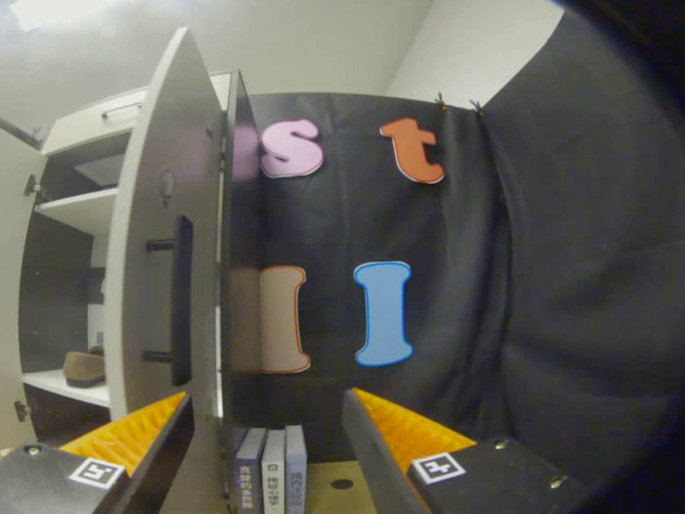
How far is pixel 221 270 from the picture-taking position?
0.402m

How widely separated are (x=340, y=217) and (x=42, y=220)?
0.796m

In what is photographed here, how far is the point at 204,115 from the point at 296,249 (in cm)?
47.4

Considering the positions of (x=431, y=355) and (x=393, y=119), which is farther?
(x=393, y=119)

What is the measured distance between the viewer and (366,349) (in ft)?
2.525

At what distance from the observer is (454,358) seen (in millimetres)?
810

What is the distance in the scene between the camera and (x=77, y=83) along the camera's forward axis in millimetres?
1008

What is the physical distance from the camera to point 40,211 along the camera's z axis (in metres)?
0.417

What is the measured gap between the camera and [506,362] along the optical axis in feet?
2.729

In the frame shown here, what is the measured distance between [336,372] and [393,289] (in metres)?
0.296

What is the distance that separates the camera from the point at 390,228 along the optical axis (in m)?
0.845

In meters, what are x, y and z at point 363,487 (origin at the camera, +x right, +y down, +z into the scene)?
(0.108, 0.651, 0.546)

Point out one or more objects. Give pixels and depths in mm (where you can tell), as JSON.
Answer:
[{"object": "black handle", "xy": [181, 300]}, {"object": "books", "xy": [271, 480], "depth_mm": 347}]

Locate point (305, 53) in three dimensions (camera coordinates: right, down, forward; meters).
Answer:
(-0.134, -1.616, 1.625)

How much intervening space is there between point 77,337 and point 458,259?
45.48 inches

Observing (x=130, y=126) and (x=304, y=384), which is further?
(x=304, y=384)

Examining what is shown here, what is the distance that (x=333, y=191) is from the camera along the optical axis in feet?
2.709

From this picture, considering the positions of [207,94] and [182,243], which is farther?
[207,94]
